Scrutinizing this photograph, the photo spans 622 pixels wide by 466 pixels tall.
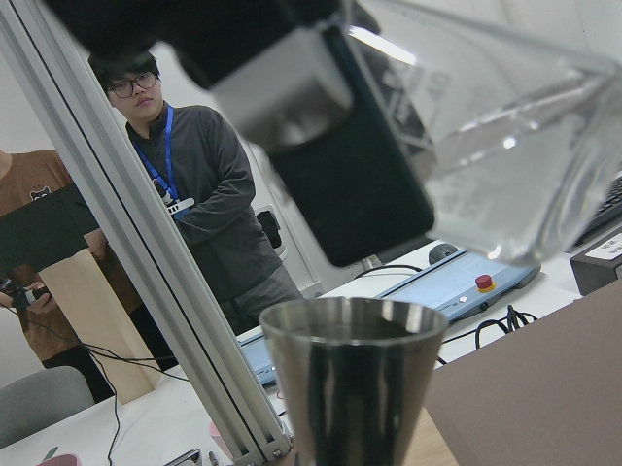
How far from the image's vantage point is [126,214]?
0.46 metres

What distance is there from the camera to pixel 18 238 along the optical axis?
104.6cm

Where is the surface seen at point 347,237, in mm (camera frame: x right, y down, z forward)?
(11, 1, 145)

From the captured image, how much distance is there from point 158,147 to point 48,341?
73.3cm

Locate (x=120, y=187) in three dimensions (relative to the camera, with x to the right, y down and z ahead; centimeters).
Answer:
(-19.1, -4.8, 45.0)

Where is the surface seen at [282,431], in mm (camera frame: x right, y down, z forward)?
(-34, 229, 527)

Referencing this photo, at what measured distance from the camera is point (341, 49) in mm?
125

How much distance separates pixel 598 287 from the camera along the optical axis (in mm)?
700

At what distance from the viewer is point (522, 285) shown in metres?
0.84

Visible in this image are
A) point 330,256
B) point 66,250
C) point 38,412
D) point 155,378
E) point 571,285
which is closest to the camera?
point 330,256

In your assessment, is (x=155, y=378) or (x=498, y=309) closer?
(x=498, y=309)

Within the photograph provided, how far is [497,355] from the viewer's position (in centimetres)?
53.2

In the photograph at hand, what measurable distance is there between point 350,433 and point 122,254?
386mm

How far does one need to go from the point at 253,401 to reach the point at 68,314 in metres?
0.79

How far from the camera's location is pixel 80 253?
110.5 cm

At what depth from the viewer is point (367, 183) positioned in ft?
0.45

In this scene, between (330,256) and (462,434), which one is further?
(462,434)

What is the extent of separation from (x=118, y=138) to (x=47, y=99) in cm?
7.3

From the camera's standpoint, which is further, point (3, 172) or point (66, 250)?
point (3, 172)

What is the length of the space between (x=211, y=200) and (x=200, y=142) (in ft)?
0.63

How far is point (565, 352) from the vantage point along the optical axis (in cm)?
48.7

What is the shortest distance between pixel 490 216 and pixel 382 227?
0.08m

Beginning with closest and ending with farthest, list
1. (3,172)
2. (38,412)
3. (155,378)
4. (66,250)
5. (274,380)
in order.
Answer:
(274,380)
(66,250)
(155,378)
(38,412)
(3,172)
